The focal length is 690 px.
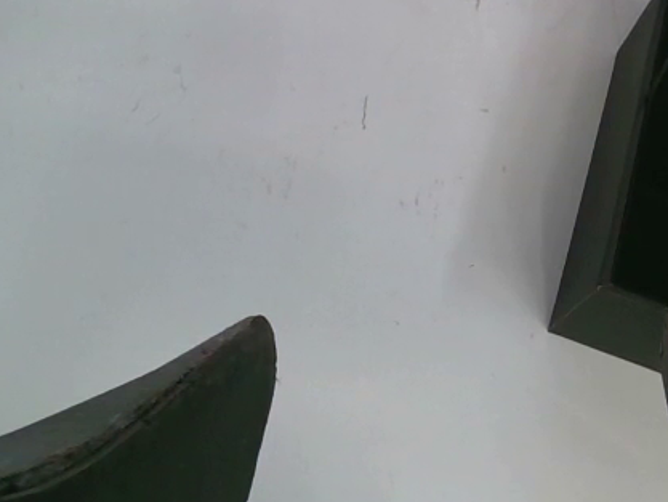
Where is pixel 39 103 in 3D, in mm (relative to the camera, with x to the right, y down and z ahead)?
(-168, -87, 444)

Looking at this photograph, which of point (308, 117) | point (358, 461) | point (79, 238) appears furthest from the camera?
point (308, 117)

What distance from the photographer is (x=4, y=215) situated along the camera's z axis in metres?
0.414

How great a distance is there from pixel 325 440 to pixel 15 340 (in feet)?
0.541

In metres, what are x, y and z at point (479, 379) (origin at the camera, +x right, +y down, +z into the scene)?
(0.085, 0.074, 0.390)

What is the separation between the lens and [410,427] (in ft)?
1.239

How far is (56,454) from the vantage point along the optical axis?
0.279ft

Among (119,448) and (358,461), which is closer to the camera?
(119,448)

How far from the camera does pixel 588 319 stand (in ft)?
1.212

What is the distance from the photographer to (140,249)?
0.411 m

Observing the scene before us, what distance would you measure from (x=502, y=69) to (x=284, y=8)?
15.6 cm

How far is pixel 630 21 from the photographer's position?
0.510m

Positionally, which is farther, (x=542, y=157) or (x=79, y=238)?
(x=542, y=157)

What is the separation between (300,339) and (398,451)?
0.082m

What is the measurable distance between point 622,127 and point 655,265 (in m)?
0.089

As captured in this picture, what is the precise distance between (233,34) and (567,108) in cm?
23.4

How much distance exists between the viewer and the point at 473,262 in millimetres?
419

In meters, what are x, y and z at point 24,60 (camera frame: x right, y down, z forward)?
(-0.180, -0.114, 0.455)

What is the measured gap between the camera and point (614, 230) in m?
0.349

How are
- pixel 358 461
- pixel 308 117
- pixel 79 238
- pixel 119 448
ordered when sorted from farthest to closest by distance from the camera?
pixel 308 117, pixel 79 238, pixel 358 461, pixel 119 448

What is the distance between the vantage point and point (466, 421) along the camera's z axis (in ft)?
1.248

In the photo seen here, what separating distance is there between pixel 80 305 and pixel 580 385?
281 millimetres
